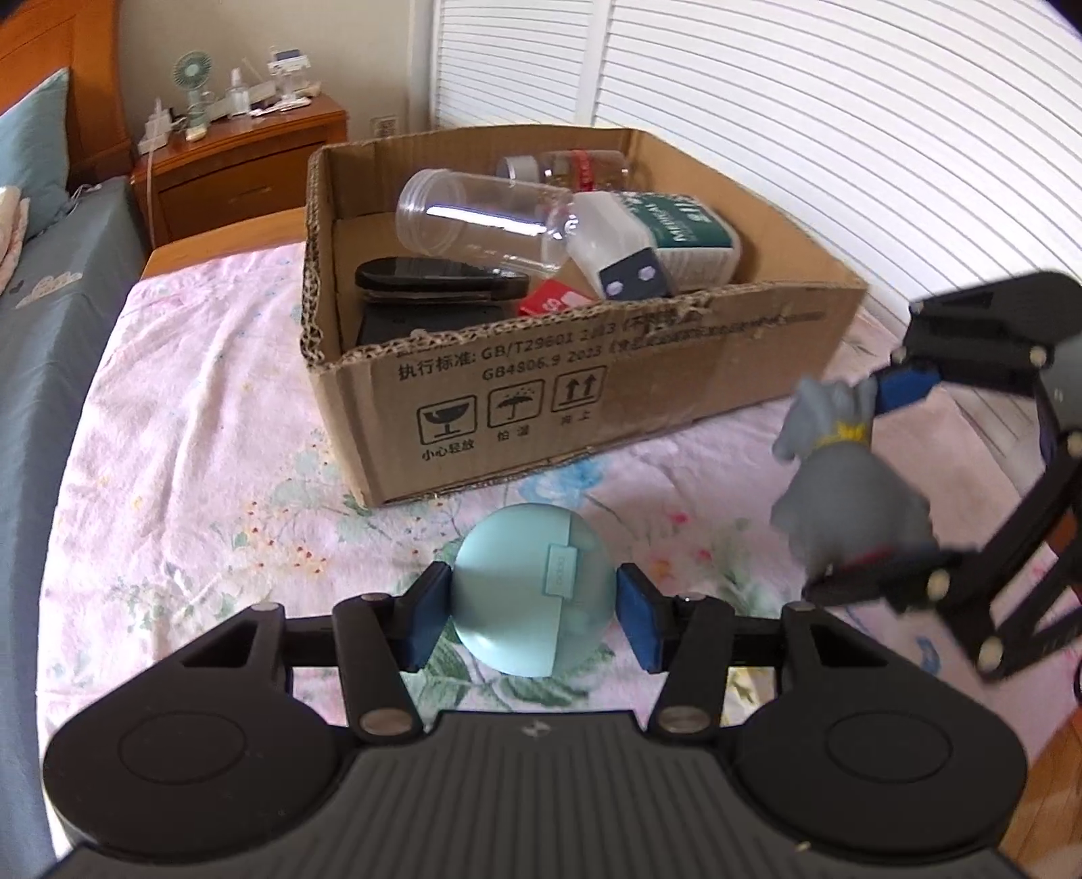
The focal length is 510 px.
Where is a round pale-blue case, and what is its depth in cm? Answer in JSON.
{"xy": [527, 595], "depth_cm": 14.0}
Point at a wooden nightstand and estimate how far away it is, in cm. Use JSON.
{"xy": [250, 155], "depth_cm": 75.8}
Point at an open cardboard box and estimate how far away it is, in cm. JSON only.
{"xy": [608, 378], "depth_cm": 18.0}
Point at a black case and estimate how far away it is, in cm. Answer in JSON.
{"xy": [439, 280], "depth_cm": 22.5}
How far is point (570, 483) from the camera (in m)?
0.209
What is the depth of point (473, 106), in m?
1.010
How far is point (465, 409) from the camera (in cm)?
16.4
